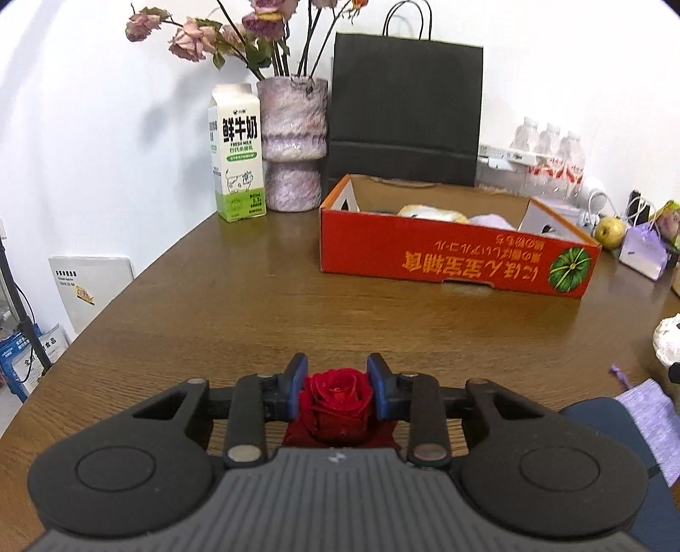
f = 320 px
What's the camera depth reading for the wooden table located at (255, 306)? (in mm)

~284 millimeters

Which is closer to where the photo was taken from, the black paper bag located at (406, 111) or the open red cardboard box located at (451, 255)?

The open red cardboard box

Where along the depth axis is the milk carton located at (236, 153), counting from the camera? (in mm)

~455 millimeters

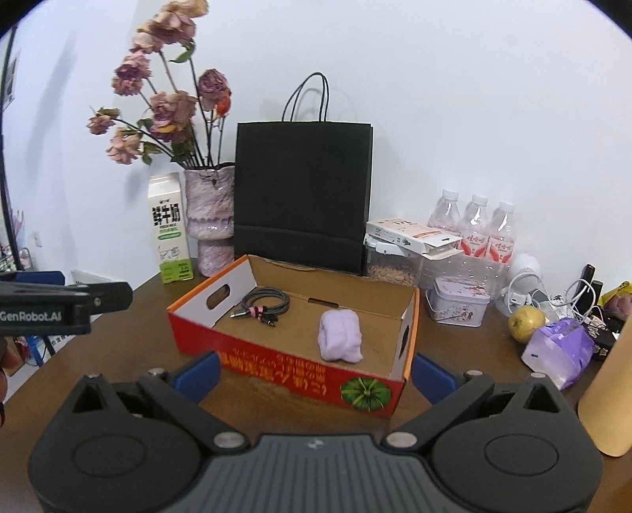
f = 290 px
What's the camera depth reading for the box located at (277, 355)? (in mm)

~323 millimeters

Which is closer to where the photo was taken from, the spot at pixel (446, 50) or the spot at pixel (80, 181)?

The spot at pixel (446, 50)

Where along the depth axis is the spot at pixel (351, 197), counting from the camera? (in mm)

~466 millimeters

